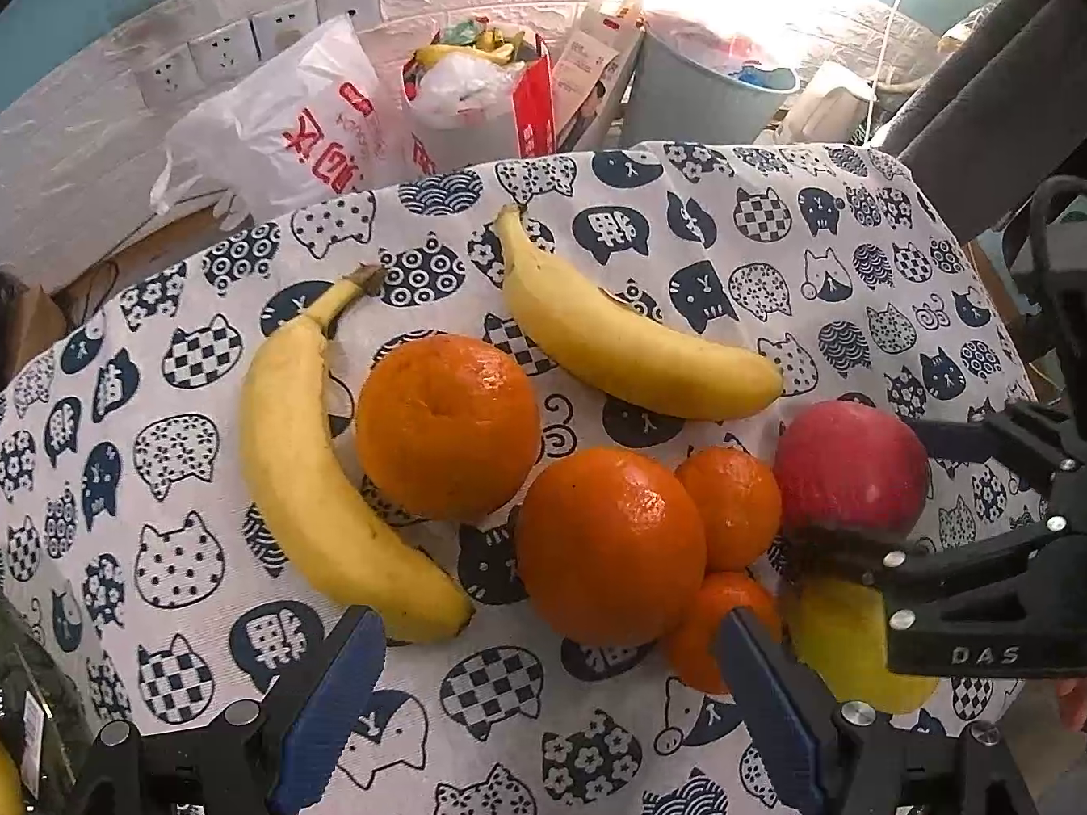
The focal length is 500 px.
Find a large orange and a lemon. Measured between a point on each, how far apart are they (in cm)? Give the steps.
Large orange: pixel (607, 528), depth ≈ 14.5 cm
Lemon: pixel (836, 619), depth ≈ 16.3 cm
Gap across the image ≈ 10.2 cm
Depth gap = 16.3 − 14.5 = 1.8 cm
Distance = √(gap across the image² + depth gap²) = √(10.2² + 1.8²) = 10.4 cm
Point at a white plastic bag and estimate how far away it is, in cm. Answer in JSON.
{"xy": [311, 127], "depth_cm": 42.1}
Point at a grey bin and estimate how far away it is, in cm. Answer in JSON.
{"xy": [679, 98], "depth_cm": 51.0}
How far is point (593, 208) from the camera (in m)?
0.22
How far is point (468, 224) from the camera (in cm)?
21.0
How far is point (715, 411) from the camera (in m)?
0.21
